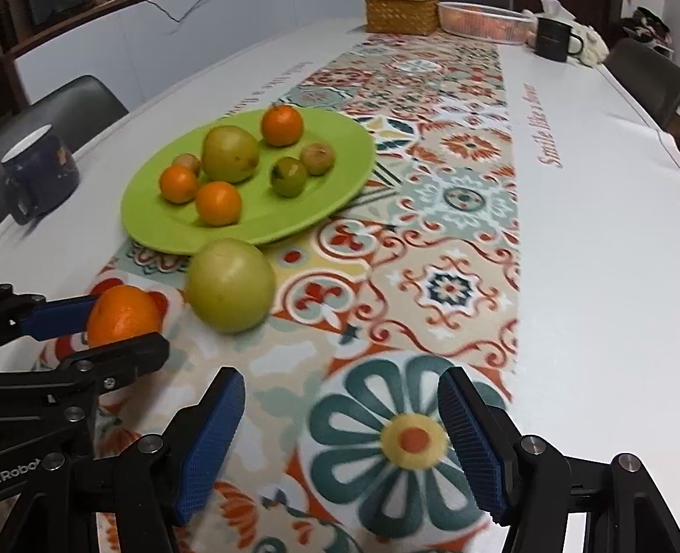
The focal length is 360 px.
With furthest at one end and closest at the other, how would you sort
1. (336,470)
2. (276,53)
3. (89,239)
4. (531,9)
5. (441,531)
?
1. (531,9)
2. (276,53)
3. (89,239)
4. (336,470)
5. (441,531)

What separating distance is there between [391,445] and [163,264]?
193 mm

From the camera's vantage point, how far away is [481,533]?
0.376ft

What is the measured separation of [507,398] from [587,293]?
0.322ft

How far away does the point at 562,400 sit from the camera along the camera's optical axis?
0.149 metres

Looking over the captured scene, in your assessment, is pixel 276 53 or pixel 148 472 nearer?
pixel 148 472

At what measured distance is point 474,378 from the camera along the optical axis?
165 millimetres

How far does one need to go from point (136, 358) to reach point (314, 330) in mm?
93

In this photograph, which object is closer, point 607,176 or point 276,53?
point 607,176

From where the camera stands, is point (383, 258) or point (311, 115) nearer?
point (383, 258)

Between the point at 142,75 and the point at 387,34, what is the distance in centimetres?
82.4

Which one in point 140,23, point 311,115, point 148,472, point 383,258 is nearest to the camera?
point 148,472

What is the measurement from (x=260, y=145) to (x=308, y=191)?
103 mm

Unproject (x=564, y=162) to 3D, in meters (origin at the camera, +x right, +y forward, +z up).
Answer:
(0.221, 0.294, 0.113)

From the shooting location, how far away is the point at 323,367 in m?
0.176

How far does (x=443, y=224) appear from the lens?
240mm

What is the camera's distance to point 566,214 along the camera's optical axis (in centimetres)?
24.2

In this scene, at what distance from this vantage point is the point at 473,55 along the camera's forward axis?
0.574 metres

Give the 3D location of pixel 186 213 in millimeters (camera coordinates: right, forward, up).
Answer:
(-122, 266, 50)

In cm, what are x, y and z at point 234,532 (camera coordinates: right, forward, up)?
(-4.6, 12.2, -11.1)

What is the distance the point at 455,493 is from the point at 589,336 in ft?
0.393

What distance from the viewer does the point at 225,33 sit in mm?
1224

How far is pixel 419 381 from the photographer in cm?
16.7
